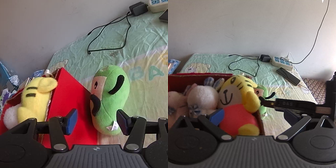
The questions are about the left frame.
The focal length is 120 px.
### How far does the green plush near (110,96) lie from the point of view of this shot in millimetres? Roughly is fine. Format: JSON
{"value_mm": 203}

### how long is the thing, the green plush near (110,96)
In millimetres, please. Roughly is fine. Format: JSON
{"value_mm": 127}

